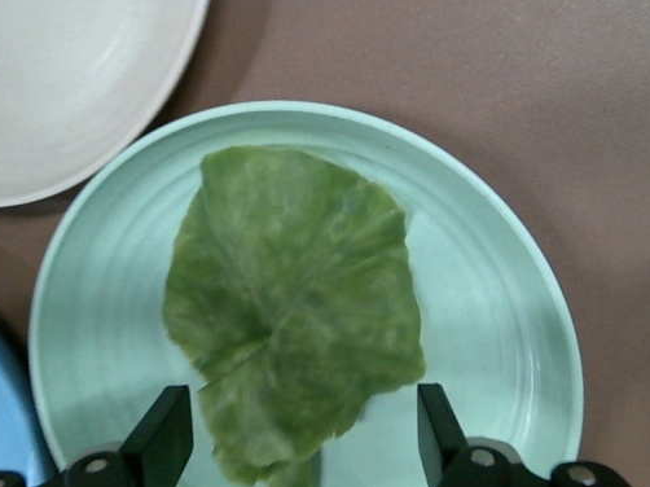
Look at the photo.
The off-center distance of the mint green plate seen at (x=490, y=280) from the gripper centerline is 2.4 in right.
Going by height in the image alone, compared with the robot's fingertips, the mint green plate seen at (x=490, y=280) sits higher.
